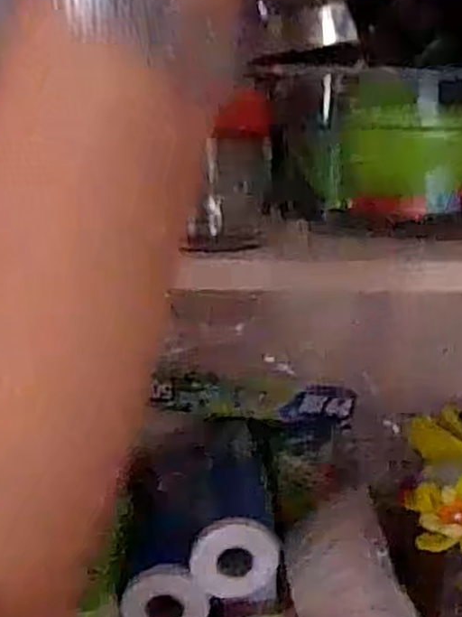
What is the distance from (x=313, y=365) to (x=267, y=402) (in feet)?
0.20

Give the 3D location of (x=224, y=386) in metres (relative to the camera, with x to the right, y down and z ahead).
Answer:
(-0.006, 0.076, 0.710)

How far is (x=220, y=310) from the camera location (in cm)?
70.8

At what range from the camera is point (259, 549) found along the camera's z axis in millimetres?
541

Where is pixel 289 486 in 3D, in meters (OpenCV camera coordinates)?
(0.055, 0.171, 0.683)

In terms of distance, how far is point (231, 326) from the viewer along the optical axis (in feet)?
2.34

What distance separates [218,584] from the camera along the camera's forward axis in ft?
1.74

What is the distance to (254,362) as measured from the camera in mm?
720

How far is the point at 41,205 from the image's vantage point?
197 millimetres

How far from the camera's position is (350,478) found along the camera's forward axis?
708 millimetres

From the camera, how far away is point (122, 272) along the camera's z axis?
223 mm

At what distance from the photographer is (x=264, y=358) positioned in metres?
0.72

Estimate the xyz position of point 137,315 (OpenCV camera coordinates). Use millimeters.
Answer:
(-28, 3, 230)

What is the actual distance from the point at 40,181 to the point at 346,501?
1.884 ft
